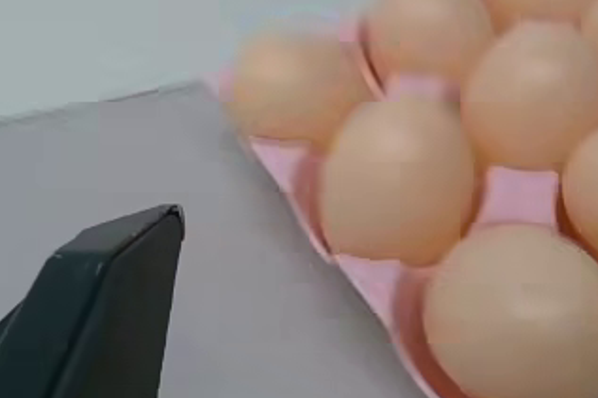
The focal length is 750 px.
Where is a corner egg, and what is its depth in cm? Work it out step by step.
Location: (527, 319)
Edge pixels: (462, 390), (591, 261)
Span in the image = sqrt((591 - 462)**2 + (390 - 261)**2) = 182 px
True span ~ 3.9 cm
Distance = focal length * true span / span in the image = 750 * 3.9 / 182 = 16.1 cm
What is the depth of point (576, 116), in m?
0.198
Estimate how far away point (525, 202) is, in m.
0.185
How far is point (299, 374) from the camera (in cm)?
18.8
